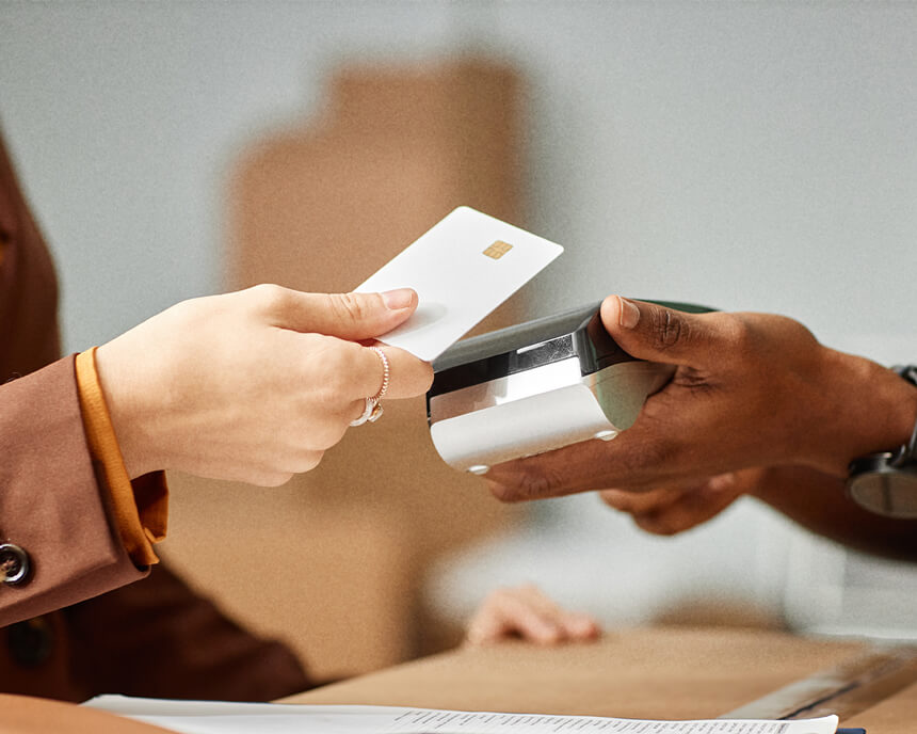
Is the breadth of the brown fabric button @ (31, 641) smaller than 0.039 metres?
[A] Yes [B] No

A

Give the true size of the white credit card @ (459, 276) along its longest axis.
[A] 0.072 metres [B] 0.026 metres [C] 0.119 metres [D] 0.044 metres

A

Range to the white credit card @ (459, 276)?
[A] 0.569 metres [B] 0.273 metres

A

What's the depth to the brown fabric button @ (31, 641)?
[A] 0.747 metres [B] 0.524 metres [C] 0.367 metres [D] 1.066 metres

A

